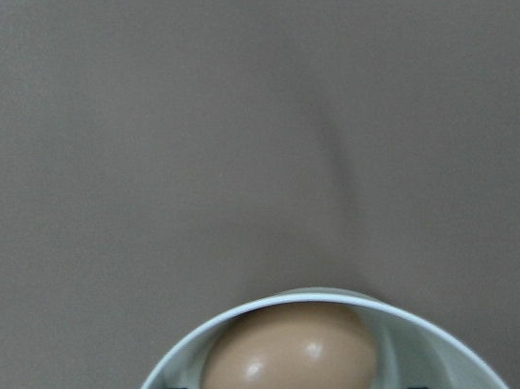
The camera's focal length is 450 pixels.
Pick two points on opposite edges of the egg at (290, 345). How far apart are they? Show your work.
Real size ≈ 5.3 cm
Edges: (214, 345), (376, 345)
Apparent size = 376 - 214 = 162 px
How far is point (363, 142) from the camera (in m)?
0.164
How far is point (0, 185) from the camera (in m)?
0.184
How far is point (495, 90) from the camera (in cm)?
15.8
